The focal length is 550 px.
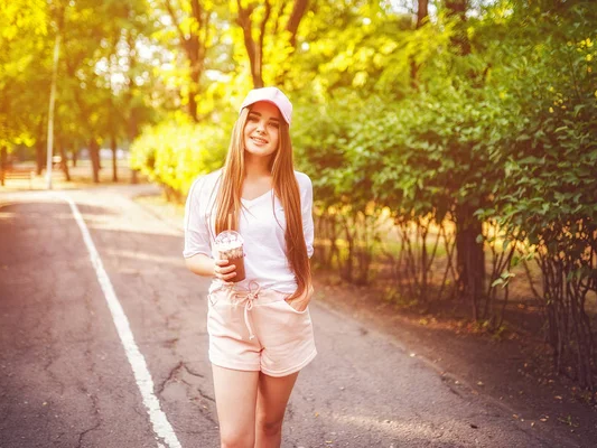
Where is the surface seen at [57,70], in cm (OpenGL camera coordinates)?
(-1562, 999, -3570)

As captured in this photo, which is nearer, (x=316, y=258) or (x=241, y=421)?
(x=241, y=421)

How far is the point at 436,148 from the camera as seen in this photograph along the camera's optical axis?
232 inches

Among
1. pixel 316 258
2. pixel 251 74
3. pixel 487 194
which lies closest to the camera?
pixel 487 194

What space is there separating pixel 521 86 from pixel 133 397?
4.11 meters

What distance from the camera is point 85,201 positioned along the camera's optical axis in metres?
22.6

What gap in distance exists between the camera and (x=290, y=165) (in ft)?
8.91

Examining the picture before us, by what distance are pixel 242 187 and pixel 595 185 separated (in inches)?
111

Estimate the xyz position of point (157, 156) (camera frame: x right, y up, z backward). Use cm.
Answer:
(-536, 257, -2090)

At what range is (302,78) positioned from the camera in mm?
12984

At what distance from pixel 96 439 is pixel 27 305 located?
3.90 meters

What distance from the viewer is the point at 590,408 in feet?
14.5

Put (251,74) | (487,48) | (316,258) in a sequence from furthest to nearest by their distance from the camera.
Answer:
(251,74) → (316,258) → (487,48)

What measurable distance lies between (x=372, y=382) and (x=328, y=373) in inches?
17.2

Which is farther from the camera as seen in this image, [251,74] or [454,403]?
[251,74]

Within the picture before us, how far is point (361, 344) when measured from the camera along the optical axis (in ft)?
19.7

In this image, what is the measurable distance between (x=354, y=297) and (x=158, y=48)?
1266 inches

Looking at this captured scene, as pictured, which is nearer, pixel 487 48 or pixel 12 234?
pixel 487 48

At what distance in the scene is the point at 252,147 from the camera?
104 inches

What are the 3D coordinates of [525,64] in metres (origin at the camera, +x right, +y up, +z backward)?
(1.93, 1.36, -4.68)

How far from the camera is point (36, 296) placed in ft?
24.6

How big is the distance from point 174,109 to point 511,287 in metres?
33.9

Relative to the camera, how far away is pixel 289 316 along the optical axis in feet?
8.56
